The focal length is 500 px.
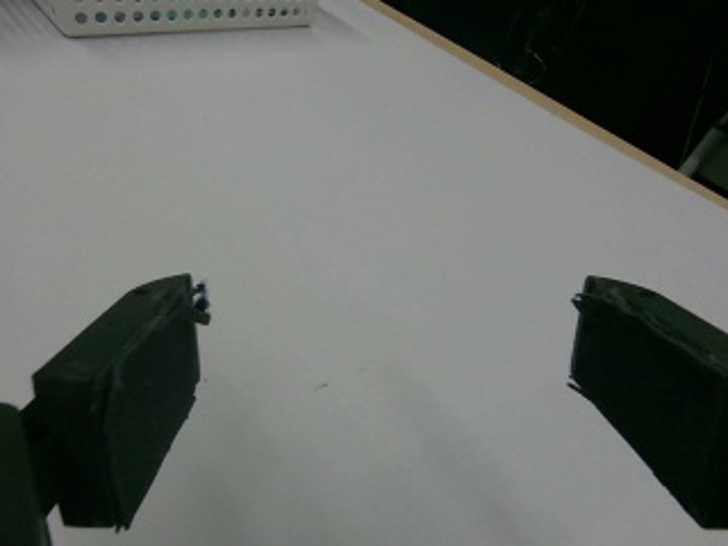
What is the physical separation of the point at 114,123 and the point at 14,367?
176 mm

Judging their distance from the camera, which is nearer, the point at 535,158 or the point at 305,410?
the point at 305,410

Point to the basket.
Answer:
(180,12)

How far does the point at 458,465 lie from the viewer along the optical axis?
184 mm

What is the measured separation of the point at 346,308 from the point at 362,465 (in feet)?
0.24

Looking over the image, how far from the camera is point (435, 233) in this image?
287mm

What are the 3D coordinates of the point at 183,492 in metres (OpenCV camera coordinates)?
(-0.057, 0.069, 0.153)

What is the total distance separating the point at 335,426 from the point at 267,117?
0.767ft

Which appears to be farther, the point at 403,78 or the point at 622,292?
the point at 403,78

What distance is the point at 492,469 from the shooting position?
0.19 meters

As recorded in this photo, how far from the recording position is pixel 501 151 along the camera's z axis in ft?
1.27

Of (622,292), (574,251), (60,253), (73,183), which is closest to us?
(622,292)

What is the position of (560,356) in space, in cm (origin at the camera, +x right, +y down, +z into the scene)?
(9.3, 3.9, 23.8)

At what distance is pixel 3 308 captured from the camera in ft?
0.60

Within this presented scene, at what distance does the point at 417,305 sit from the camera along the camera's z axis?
239 mm

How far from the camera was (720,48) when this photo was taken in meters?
1.40

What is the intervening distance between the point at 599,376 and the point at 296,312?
0.14 m

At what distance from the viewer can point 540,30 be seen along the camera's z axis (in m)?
1.70
